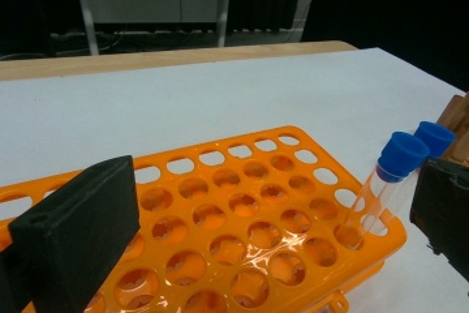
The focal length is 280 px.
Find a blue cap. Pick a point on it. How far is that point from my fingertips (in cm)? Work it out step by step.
Where the fingertips would meet: at (271, 175), depth ≈ 11.4 cm
Blue cap: at (438, 137), depth ≈ 13.0 cm
Forward = object depth - fingertip depth = 13.0 - 11.4 = 1.6 cm
Right of the fingertips ≈ 7.9 cm
Down from the fingertips ≈ -1.6 cm
Distance = √(forward² + right² + down²) = √(1.6² + 7.9² + (-1.6)²) = 8.2 cm
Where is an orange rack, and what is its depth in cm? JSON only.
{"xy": [246, 197], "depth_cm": 17.8}
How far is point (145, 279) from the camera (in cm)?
13.3
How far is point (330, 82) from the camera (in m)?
0.44
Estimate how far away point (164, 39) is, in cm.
203.3
